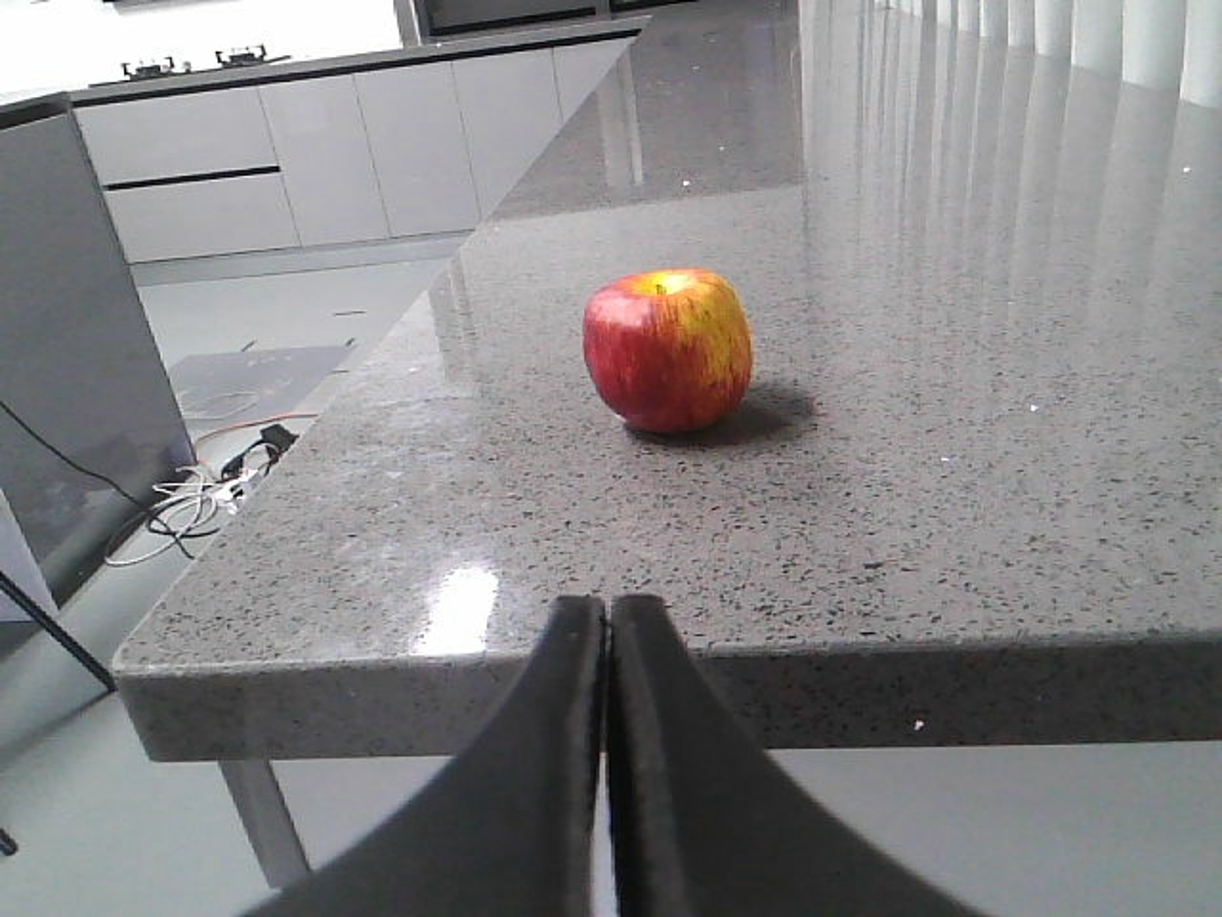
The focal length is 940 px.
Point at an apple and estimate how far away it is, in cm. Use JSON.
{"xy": [669, 350], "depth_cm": 36.8}
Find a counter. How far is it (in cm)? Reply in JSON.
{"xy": [993, 518], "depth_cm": 31.5}
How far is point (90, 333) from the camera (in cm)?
208.1
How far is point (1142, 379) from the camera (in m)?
0.40
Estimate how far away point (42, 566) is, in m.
1.94
